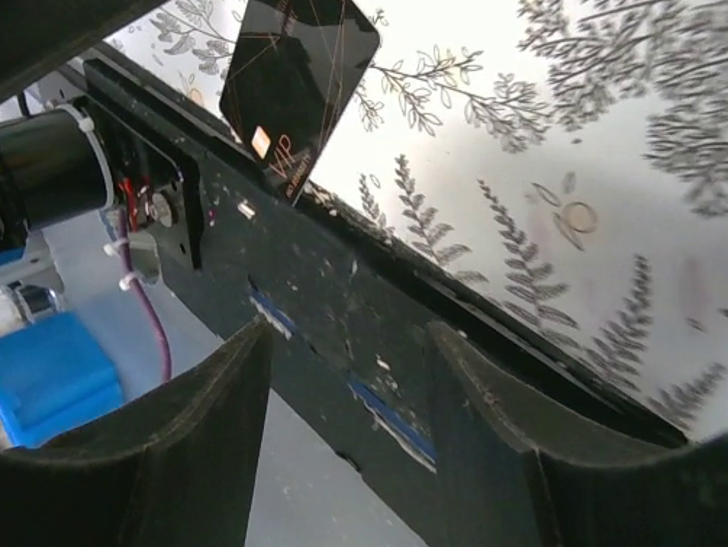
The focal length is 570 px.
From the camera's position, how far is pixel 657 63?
10.8 centimetres

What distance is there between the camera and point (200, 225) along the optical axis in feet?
0.973

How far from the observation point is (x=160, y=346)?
0.427m

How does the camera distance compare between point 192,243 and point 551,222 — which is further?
point 192,243

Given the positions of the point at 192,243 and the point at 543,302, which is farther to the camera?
the point at 192,243

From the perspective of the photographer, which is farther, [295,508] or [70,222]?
[70,222]

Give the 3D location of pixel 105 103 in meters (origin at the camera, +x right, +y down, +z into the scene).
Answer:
(-0.147, -0.096, 0.316)

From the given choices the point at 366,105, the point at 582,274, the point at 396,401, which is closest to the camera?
the point at 582,274

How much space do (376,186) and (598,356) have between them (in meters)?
0.082

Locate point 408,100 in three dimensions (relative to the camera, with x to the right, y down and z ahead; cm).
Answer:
(1.2, -4.8, 15.7)

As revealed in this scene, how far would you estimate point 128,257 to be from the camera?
40.1 cm

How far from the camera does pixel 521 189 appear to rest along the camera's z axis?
142mm

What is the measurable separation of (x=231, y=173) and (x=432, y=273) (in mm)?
119

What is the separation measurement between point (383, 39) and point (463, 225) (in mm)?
56

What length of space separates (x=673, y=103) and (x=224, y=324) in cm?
26.5

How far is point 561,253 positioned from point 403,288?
0.228 ft

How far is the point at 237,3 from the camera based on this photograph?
0.637 feet

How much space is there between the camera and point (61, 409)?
0.565 metres

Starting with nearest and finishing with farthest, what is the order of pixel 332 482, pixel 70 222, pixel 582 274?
1. pixel 582 274
2. pixel 332 482
3. pixel 70 222

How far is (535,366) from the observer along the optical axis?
165 millimetres

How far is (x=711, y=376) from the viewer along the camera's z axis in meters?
0.126

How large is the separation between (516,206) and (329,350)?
0.127 m

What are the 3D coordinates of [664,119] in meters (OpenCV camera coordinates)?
(0.059, -0.030, 0.111)
